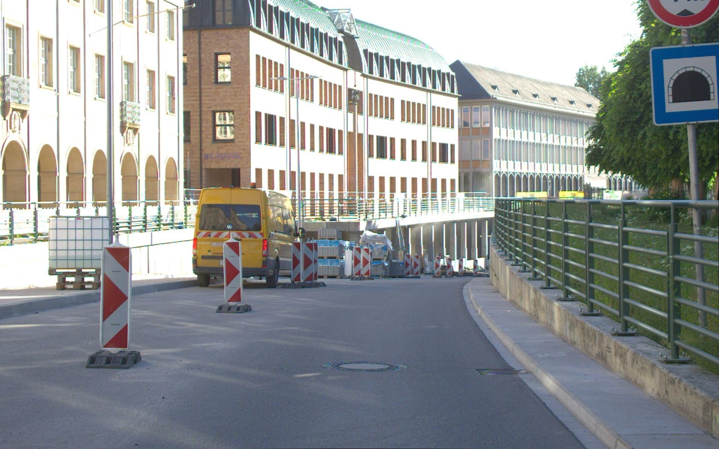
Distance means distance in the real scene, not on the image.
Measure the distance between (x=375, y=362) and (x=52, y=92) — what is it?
4173 centimetres

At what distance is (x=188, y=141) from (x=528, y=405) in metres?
62.4

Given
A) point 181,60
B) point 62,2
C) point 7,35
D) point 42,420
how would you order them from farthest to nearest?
point 181,60 → point 62,2 → point 7,35 → point 42,420

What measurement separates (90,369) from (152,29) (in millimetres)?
54386

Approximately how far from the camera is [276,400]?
1058 cm

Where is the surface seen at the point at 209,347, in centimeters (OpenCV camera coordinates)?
(-171, 147, 1492)

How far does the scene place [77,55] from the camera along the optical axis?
55.3 m

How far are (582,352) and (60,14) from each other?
4383 cm

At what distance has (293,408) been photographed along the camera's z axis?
1002cm

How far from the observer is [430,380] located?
11987 millimetres

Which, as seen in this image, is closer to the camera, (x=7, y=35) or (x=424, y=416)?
(x=424, y=416)

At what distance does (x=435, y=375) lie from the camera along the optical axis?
12.5 metres

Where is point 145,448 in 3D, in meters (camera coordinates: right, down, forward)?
(-1.38, 1.48, 8.38)

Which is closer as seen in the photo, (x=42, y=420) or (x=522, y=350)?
(x=42, y=420)

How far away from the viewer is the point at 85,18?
56475 millimetres

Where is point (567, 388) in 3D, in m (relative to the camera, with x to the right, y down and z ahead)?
(1.78, 1.42, 10.87)

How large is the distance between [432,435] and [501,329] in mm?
9289

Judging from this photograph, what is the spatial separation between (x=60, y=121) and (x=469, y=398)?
148 feet

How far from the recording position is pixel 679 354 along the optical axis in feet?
34.6

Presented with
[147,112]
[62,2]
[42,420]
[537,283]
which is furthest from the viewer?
[147,112]

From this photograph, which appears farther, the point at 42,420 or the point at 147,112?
the point at 147,112

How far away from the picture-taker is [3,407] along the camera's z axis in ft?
32.6

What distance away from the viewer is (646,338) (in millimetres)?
11736
